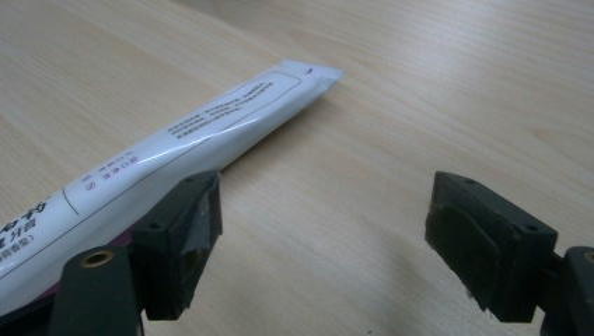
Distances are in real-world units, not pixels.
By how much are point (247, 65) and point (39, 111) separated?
0.12m

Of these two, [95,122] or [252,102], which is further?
[95,122]

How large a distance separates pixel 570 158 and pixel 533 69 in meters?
0.06

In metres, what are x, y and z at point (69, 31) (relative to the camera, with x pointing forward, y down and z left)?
(0.208, -0.094, 0.156)

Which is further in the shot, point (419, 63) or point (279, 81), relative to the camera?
point (419, 63)

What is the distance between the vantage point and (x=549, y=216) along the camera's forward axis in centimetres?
12.9

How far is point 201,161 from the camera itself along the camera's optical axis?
12.4cm

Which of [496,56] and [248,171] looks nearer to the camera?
[248,171]

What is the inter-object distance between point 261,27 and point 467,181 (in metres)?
0.17

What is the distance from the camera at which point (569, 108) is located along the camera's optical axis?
158mm

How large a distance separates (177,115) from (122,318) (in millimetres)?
135

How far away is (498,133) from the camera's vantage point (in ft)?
0.50

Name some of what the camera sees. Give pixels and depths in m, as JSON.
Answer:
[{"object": "tube", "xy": [168, 150], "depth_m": 0.118}]

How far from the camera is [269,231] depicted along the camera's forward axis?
13.1cm

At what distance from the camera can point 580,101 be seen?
6.30 inches

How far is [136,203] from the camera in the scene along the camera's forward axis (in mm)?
113

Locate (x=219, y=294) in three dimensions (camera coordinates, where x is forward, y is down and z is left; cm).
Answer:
(11.8, 5.0, 3.0)

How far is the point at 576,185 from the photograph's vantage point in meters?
0.14
